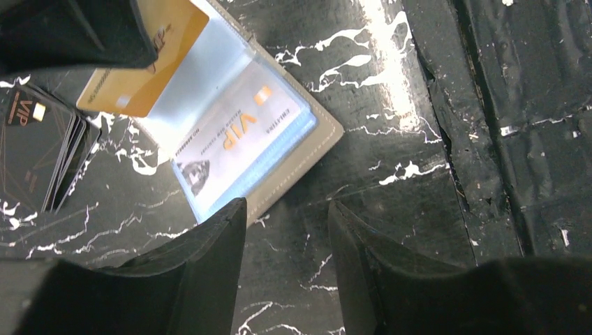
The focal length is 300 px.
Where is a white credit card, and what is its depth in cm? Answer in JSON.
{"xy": [253, 111], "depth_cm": 18.4}
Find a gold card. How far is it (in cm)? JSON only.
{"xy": [122, 91], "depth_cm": 18.1}
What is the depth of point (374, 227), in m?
0.204
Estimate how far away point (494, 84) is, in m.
0.186
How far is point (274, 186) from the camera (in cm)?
17.2
